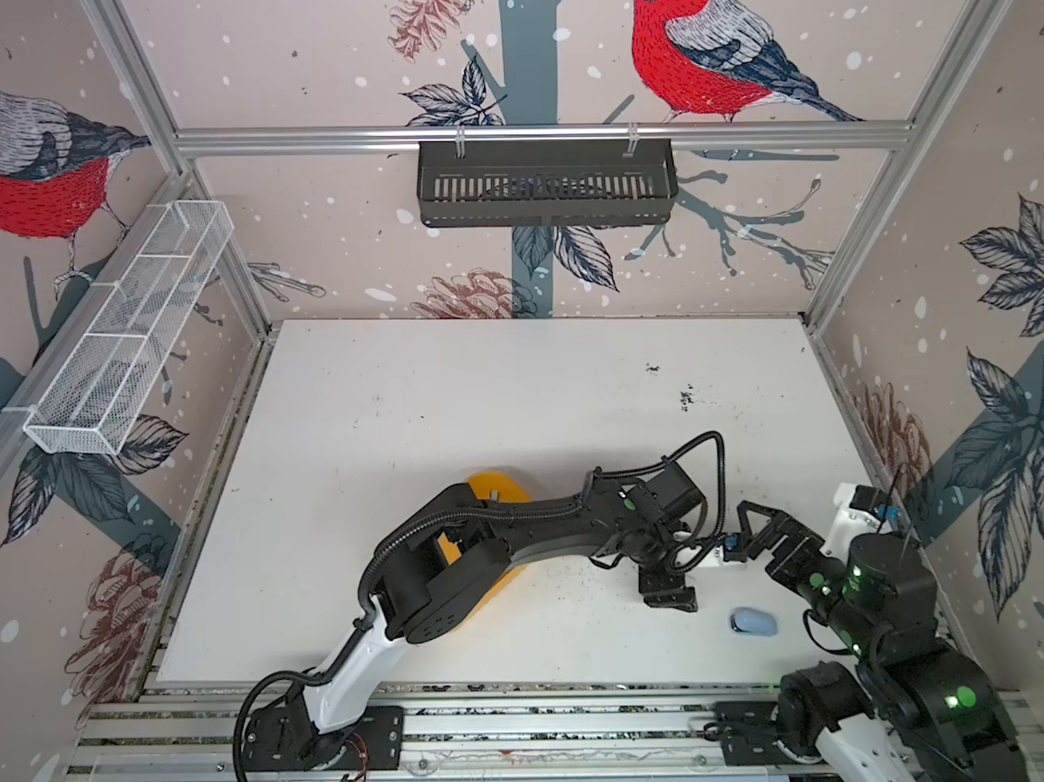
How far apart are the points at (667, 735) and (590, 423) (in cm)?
50.0
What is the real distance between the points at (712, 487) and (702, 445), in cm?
6.6
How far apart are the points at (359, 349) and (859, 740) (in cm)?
100.6
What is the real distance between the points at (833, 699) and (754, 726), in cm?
14.4
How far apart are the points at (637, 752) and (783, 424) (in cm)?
61.0
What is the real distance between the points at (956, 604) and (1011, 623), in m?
0.111
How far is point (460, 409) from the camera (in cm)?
109.6
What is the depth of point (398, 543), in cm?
46.8
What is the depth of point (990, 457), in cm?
79.9
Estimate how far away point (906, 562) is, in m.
0.524
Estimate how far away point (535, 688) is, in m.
0.811
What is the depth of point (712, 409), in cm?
109.2
